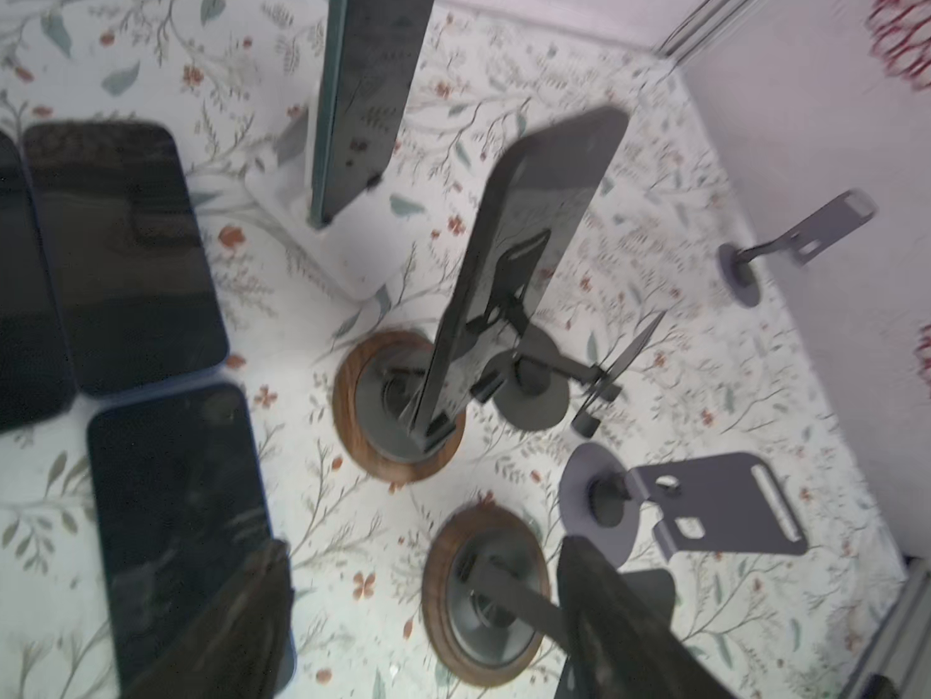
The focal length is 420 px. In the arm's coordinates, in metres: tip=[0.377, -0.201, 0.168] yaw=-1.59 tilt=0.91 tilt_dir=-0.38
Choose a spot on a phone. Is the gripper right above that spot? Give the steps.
Phone: pixel (128, 266)
Going straight down, the gripper lands at: (300, 520)
Offset right in the picture ~ -0.104 m
Offset up in the picture ~ 0.121 m
Picture right, in the arm's axes = (cos(yaw), sin(yaw)) = (cos(-1.59), sin(-1.59)) = (-0.019, -1.000)
Picture up, in the arm's axes = (-sin(yaw), cos(yaw)) = (1.000, -0.019)
Move = offset right * picture right + offset up * picture up = -0.104 * (-0.019, -1.000) + 0.121 * (1.000, -0.019) = (0.123, 0.102) m
Goal = tip + move = (0.377, -0.201) + (0.123, 0.102) = (0.500, -0.099) m
Distance to move = sqrt(0.123**2 + 0.102**2) = 0.160 m
Lined up (within 0.02 m)? 0.160 >= 0.02, so no
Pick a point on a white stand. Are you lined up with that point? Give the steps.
White stand: pixel (359, 253)
Going straight down, the gripper lands at: (300, 520)
Offset right in the picture ~ 0.022 m
Offset up in the picture ~ 0.158 m
Picture right, in the arm's axes = (cos(yaw), sin(yaw)) = (cos(-1.59), sin(-1.59)) = (-0.019, -1.000)
Picture up, in the arm's axes = (-sin(yaw), cos(yaw)) = (1.000, -0.019)
Move = offset right * picture right + offset up * picture up = 0.022 * (-0.019, -1.000) + 0.158 * (1.000, -0.019) = (0.158, -0.025) m
Goal = tip + move = (0.377, -0.201) + (0.158, -0.025) = (0.535, -0.226) m
Distance to move = sqrt(0.158**2 + (-0.025)**2) = 0.160 m
Lined up (within 0.02 m)? 0.160 >= 0.02, so no
